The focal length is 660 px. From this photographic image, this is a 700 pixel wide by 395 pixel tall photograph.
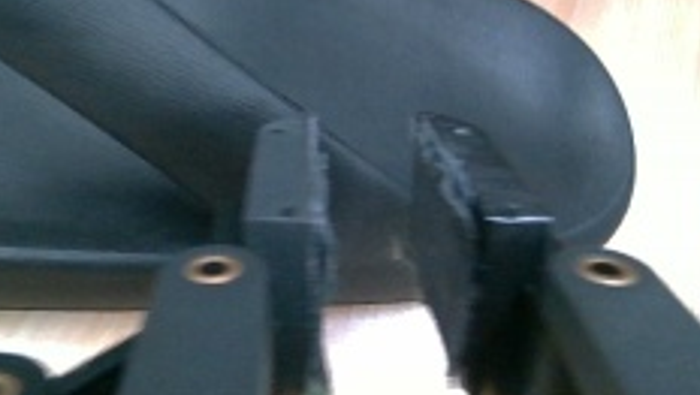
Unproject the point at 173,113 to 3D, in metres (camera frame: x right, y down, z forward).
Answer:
(-0.027, -0.013, 0.097)

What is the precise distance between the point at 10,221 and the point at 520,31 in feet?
0.549

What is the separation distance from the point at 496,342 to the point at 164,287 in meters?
0.041

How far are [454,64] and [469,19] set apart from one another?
18 mm

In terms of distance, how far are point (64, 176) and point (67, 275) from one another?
0.024m

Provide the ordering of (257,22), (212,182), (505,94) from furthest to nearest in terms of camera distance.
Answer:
(505,94) > (257,22) > (212,182)

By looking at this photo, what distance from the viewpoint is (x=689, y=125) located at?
25.9cm

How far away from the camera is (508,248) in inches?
3.05

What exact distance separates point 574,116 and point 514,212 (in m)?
0.152

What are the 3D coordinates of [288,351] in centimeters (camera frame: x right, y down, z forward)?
(-0.7, 1.8, 7.8)

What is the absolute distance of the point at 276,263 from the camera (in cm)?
7.5

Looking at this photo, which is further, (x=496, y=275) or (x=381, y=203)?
(x=381, y=203)

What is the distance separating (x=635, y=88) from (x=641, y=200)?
0.151 feet

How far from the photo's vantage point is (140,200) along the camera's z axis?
13.0 centimetres

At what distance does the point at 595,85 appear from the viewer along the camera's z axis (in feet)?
0.735

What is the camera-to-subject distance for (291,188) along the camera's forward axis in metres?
0.081

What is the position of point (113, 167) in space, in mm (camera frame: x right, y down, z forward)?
(-50, -6, 133)

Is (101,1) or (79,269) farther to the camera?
(79,269)

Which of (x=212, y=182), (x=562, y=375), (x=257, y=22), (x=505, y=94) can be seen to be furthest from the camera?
(x=505, y=94)

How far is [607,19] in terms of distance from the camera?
258 mm

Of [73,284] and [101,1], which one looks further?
[73,284]

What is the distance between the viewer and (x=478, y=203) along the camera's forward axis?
0.080m

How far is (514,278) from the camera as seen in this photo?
0.260 feet
